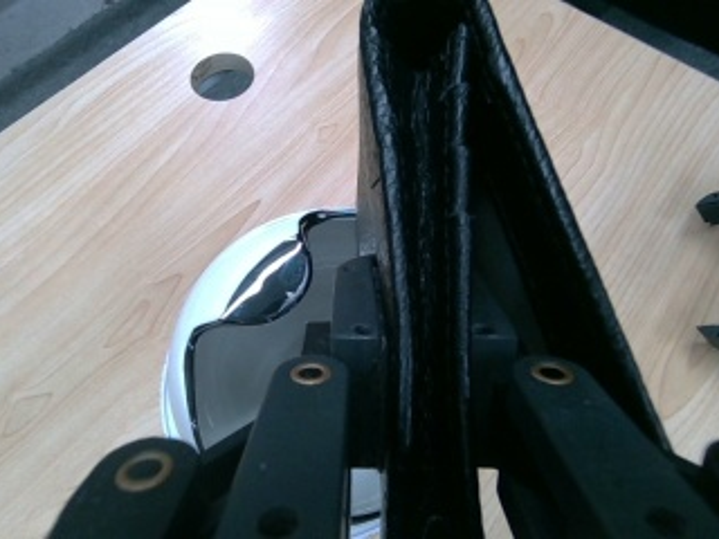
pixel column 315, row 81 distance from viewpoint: 15 inches
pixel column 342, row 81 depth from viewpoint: 15 inches
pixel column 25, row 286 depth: 12 inches
